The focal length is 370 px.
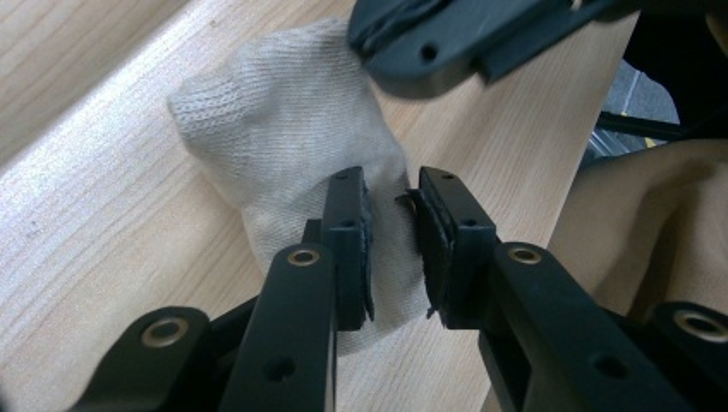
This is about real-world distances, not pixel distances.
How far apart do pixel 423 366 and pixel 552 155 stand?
4.52 inches

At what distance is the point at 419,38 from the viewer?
6.0cm

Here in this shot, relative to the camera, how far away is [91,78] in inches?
4.30

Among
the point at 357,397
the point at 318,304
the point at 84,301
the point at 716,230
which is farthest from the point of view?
the point at 716,230

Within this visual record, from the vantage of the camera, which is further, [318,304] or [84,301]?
[84,301]

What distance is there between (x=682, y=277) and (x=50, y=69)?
0.839ft

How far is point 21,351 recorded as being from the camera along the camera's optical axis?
93 mm

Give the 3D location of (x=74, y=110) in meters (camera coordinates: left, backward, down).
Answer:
(0.083, -0.106, -0.027)

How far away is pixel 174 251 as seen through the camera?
0.110m

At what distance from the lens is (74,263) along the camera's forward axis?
10.0 centimetres

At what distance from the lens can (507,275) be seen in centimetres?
6.6

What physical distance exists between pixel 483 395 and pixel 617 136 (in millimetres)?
1141

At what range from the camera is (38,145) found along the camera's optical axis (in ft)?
0.333

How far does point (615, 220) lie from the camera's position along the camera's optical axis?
19.1cm

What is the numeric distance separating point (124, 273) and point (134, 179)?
27mm

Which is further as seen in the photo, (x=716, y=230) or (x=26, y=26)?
(x=716, y=230)

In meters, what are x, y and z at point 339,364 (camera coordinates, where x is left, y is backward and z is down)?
(0.008, -0.123, 0.052)

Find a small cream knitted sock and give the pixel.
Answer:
[284,129]
